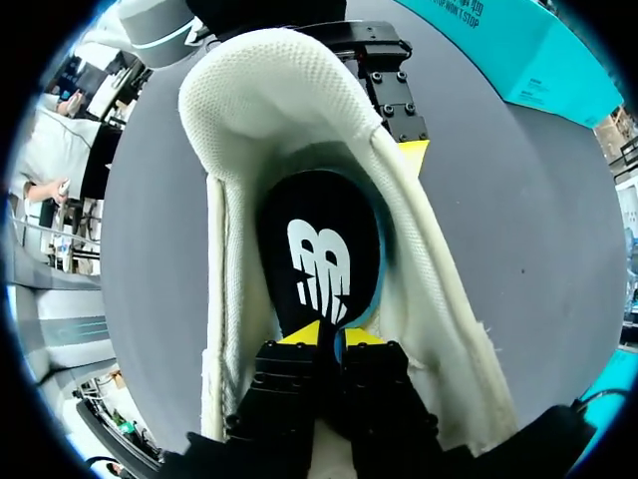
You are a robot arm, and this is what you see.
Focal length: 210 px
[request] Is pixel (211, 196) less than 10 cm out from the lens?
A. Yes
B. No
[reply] A
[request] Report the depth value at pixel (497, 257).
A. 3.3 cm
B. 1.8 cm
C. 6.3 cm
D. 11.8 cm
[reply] D
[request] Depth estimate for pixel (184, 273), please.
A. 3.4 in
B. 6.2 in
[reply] B
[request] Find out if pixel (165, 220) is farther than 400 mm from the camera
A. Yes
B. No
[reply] B
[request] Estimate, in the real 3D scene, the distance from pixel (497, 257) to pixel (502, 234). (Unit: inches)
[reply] 0.7 in
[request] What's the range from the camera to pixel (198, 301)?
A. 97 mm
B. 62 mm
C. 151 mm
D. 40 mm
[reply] C
